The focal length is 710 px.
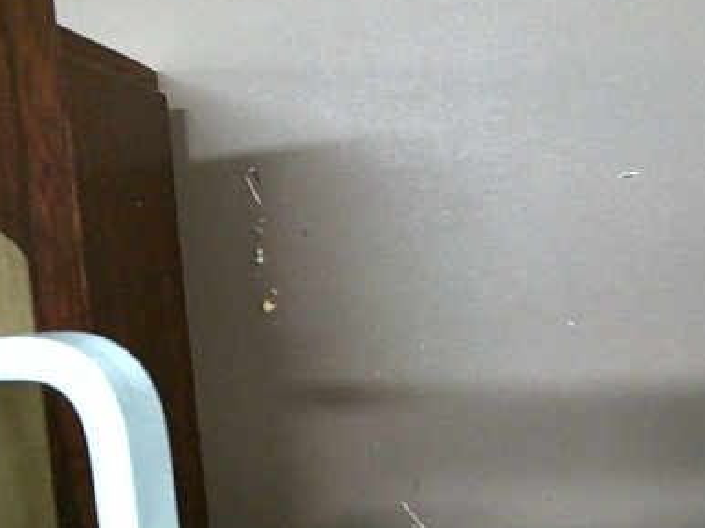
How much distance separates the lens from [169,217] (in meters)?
0.281

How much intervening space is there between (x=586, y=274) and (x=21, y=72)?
0.181m

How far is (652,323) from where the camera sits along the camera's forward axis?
0.241m

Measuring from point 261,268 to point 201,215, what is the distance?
33mm

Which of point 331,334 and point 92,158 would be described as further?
point 331,334

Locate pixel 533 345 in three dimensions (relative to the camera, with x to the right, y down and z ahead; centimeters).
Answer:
(6.6, 3.0, 25.4)

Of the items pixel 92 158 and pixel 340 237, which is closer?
pixel 92 158

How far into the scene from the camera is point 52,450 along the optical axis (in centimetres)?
16.5

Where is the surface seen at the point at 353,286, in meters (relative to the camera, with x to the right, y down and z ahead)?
(0.001, 0.009, 0.274)

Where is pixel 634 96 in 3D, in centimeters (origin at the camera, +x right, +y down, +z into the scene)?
(9.8, -5.8, 24.2)

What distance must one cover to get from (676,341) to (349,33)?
16.4 cm

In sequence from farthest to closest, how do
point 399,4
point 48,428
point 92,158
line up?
1. point 399,4
2. point 92,158
3. point 48,428

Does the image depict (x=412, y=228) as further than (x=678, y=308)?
Yes

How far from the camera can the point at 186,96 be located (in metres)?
0.293

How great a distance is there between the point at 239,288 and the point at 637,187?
15.5cm

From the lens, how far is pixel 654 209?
0.789 ft

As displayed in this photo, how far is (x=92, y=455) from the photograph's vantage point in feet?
0.406

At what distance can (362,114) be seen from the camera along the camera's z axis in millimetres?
272

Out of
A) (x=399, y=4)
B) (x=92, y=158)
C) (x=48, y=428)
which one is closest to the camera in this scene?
(x=48, y=428)

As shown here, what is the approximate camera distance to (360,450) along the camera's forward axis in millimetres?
274

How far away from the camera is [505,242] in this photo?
25.6 cm

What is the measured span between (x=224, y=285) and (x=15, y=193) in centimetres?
12.9

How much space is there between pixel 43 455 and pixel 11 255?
0.042 meters
